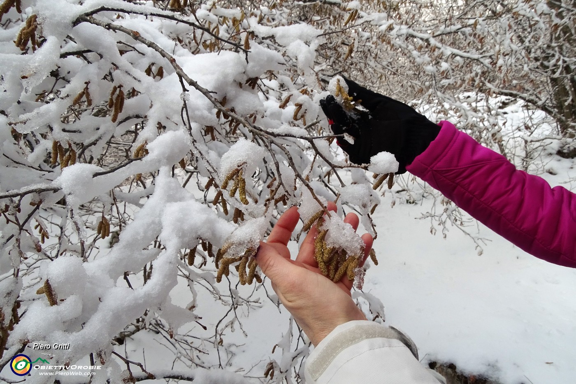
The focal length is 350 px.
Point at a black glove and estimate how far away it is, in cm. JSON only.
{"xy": [379, 126], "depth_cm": 48.0}
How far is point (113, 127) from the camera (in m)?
0.424
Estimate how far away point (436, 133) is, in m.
0.475
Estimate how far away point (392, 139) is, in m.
0.468
